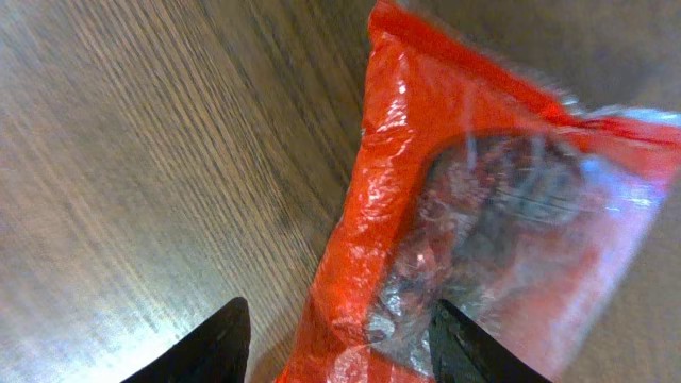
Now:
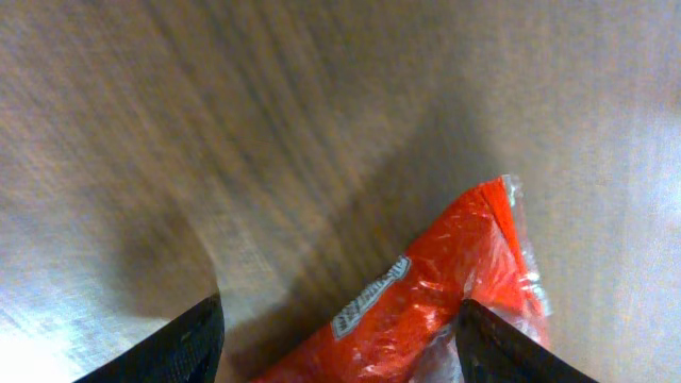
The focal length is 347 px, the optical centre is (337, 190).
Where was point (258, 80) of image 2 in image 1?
[309, 102]
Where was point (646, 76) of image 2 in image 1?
out of view
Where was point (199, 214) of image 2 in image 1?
[262, 203]
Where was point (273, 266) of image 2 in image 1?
[319, 253]
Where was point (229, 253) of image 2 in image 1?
[283, 237]
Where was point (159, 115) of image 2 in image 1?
[237, 128]
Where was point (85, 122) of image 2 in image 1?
[191, 132]
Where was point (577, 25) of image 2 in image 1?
[642, 37]
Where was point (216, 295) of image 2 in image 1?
on the gripper
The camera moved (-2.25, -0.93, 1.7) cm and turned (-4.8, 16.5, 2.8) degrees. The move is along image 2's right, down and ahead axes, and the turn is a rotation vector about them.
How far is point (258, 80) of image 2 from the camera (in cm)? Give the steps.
Match in image 1: (309, 102)
Lens distortion: small
Without the rotation = (309, 102) rotated by (4.8, -16.5, -2.8) degrees = (195, 67)
Shift in x = 195 - 258 = -63 px
Pixels from centre = 195 - 337 = -142 px
Depth = (focal length * move right - pixels from centre * move ahead) / shift = (347 * (-2.25) - (-142) * 1.7) / (-63) = (-780.75 - (-241.4)) / (-63) = -539.35 / (-63) = 8.6 cm
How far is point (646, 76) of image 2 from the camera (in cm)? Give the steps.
Match in image 1: out of view, so can't triangulate
Depth by eye ≈ 16.5 cm
